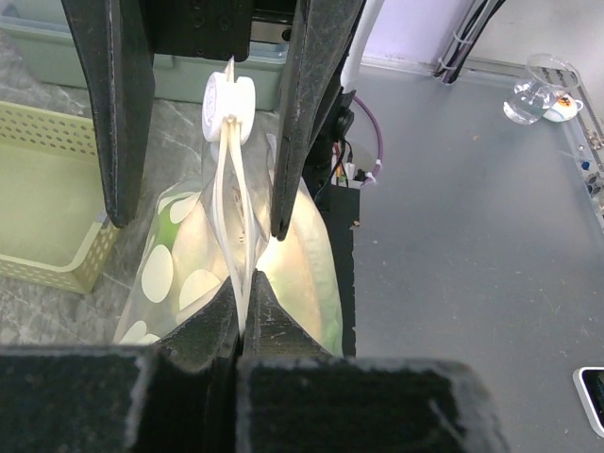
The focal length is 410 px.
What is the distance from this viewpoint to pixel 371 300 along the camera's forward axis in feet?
1.711

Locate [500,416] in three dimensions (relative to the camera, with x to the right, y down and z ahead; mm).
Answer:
(223, 214, 473)

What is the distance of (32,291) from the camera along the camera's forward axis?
0.456 m

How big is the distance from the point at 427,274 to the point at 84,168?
1.641 ft

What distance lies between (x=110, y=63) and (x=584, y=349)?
0.625m

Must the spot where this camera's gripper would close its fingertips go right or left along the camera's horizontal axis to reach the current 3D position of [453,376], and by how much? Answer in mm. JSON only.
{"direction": "right", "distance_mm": 31}

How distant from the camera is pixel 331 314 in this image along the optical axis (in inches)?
7.52

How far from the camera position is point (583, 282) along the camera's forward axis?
1.953 feet

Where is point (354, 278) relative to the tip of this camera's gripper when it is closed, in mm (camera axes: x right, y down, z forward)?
(85, 49, 385)

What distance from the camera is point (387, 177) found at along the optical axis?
639 millimetres

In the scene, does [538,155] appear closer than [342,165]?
No

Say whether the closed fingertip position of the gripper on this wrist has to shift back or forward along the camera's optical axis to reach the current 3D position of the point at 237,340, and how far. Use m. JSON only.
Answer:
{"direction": "back", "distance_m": 0.063}

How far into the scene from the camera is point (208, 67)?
589mm

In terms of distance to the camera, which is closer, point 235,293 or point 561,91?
point 235,293

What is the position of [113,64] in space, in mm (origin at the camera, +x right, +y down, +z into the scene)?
(-52, -44, 107)

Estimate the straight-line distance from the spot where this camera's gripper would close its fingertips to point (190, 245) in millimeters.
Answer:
45

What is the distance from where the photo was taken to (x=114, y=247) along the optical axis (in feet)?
1.653

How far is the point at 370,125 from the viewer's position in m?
0.696

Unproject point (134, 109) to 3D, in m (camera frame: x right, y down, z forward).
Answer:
(-0.052, -0.036, 0.121)

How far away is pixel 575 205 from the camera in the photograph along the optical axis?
0.675 metres

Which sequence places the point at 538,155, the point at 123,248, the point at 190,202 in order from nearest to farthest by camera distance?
the point at 190,202 → the point at 123,248 → the point at 538,155

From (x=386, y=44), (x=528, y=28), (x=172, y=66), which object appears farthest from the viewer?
(x=528, y=28)

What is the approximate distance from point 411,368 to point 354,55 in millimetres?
483

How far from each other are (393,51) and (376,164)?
296 mm

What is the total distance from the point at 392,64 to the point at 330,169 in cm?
31.7

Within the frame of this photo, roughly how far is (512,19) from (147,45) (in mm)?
904
